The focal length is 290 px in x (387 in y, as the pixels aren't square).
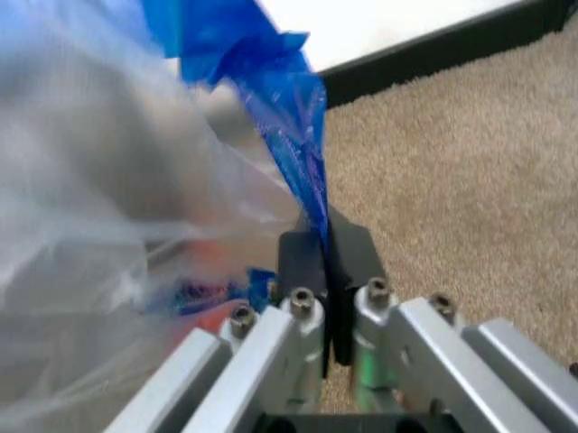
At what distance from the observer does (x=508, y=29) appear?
417 mm

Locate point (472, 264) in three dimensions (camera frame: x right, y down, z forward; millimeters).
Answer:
(187, 35, 294)

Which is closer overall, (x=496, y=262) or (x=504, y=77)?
(x=496, y=262)

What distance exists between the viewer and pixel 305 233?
0.380ft

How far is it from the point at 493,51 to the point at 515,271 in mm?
285

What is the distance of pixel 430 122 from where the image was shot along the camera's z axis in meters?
0.404

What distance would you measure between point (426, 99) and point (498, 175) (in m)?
0.134

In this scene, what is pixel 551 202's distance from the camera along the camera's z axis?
30.7cm

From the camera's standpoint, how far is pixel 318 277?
0.313 ft

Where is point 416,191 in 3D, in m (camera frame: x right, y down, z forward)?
(0.158, -0.024, 0.356)

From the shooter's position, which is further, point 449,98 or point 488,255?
point 449,98

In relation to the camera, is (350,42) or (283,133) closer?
(283,133)

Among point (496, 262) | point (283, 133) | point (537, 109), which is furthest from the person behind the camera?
point (537, 109)

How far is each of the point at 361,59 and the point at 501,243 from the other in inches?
10.11

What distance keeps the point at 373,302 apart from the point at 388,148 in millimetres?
345

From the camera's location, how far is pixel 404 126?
412mm

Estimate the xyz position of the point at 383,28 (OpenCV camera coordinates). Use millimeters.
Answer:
(134, -197, 405)

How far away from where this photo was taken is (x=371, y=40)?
1.352 feet

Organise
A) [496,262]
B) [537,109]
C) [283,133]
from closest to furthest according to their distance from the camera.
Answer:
[283,133] → [496,262] → [537,109]

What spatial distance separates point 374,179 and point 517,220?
0.154m

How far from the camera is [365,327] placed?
8.7cm

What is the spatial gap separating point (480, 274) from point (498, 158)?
0.131 meters

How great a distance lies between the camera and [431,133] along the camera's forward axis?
0.395 m
